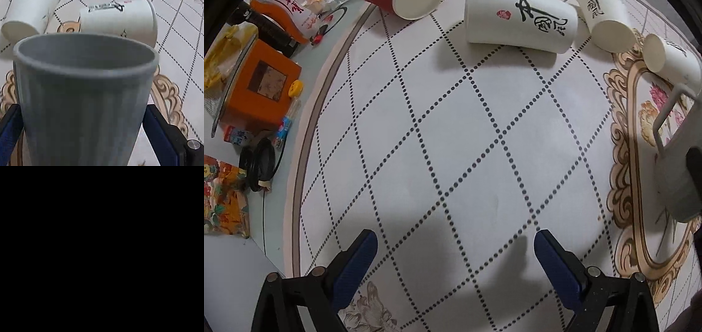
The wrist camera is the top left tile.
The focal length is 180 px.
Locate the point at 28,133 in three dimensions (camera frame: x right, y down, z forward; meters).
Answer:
(-0.041, 0.030, 0.098)

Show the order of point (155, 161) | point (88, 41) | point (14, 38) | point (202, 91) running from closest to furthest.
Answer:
point (88, 41) < point (155, 161) < point (14, 38) < point (202, 91)

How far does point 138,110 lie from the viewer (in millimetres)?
97

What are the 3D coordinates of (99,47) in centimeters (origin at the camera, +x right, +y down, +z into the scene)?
(-0.2, -2.8, 14.6)

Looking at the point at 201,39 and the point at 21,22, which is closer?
the point at 21,22

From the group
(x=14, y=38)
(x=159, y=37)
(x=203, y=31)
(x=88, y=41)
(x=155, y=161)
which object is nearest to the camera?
(x=88, y=41)

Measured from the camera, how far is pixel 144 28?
0.653ft

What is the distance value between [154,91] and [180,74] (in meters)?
0.06

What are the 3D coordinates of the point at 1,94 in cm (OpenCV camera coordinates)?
(-11.1, 1.6, 18.4)

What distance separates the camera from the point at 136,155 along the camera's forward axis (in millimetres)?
174

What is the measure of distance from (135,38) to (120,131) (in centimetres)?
14.0

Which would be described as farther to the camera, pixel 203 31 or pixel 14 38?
pixel 203 31

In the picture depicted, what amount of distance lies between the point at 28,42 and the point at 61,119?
0.180 ft

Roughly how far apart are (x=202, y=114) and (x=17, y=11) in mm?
261

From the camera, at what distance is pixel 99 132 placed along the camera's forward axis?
8.6 centimetres

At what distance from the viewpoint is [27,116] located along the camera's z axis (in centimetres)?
9.4

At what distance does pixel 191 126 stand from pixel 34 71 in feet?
0.64

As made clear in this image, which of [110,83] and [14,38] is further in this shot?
[14,38]

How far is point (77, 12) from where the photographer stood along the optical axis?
280 millimetres

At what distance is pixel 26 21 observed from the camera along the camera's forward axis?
184 mm

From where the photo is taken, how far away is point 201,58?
26.9cm

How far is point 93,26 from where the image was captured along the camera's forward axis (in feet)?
0.65
